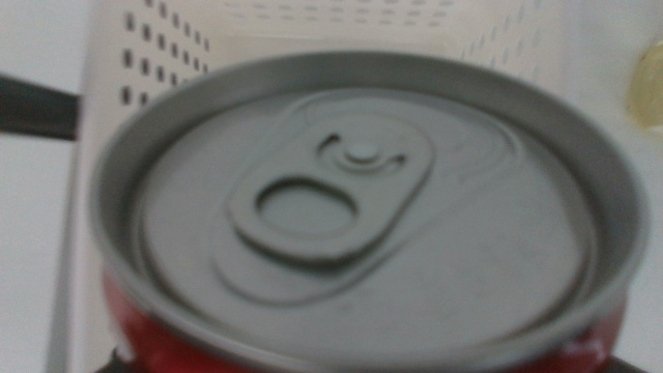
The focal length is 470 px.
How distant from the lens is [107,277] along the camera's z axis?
141mm

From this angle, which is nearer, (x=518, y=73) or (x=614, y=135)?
(x=518, y=73)

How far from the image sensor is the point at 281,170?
6.52 inches

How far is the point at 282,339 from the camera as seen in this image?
0.12 m

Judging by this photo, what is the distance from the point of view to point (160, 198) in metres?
0.16

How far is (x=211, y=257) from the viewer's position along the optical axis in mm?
142

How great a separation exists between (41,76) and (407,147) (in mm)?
280

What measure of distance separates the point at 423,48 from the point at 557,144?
0.15 meters

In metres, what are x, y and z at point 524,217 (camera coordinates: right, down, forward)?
(0.065, 0.010, 0.162)

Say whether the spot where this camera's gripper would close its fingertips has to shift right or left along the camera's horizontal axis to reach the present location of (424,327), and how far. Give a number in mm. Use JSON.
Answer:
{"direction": "right", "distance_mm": 20}

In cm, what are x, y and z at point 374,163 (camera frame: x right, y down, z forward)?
(1.4, -0.9, 17.2)

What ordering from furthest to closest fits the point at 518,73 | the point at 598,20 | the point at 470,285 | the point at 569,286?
the point at 598,20 > the point at 518,73 > the point at 569,286 > the point at 470,285

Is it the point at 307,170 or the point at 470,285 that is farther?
the point at 307,170

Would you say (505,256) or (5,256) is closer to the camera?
(505,256)

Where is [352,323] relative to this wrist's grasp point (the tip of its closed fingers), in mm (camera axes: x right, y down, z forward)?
(1, 8, 7)

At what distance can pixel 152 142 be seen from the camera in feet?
0.56

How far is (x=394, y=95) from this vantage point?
181mm

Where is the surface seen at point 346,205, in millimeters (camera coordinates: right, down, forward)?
(4, 6, 163)

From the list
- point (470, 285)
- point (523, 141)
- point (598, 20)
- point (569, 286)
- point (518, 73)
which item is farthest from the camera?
point (598, 20)

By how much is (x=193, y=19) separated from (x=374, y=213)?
17.5 centimetres

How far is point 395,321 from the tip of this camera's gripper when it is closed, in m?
0.02

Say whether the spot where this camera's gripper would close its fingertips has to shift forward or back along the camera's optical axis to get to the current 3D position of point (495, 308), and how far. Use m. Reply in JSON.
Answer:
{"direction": "back", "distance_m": 0.026}

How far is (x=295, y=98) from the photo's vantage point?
18.3 cm

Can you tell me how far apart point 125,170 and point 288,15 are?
6.69 inches

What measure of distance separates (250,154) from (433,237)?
7.1 centimetres

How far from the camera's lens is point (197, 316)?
91mm

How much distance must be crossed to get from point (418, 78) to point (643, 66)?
0.22m
